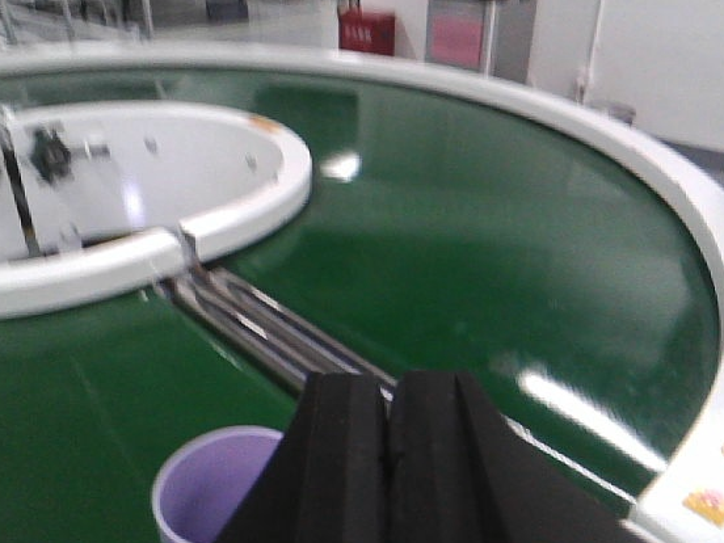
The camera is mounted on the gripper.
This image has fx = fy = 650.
In this image, the depth of the spot at pixel (682, 433) is roughly 500 mm.
In this image, the depth of the spot at pixel (113, 537) is roughly 422 mm.
Seen from the camera, the spot at pixel (417, 274) lies at a depth of 707 mm.
Of the spot at pixel (541, 230) and the spot at pixel (631, 526), the lower depth value goes to the spot at pixel (631, 526).
Relative to the camera, the spot at pixel (683, 256) sits at a depth of 743 mm.
